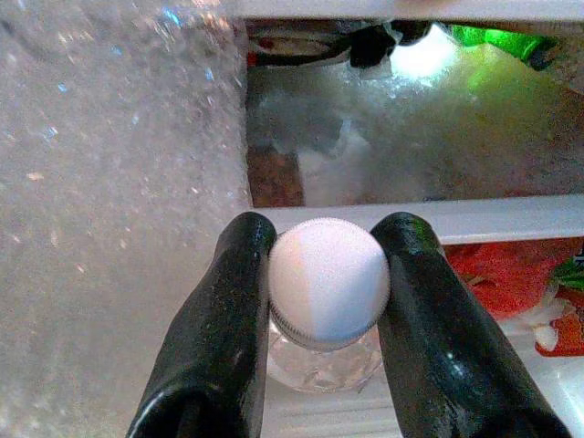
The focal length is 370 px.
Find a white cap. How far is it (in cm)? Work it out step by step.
Pixel: (327, 271)
Edges: (328, 218), (328, 349)
Size in pixels = 349 - 218 = 131 px
Real size ≈ 2.9 cm
Depth = focal length · real size / size in pixels = 370 · 2.9 / 131 = 8.2 cm
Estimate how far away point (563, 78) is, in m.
0.426
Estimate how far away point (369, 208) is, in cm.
29.4
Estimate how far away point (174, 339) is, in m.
0.061
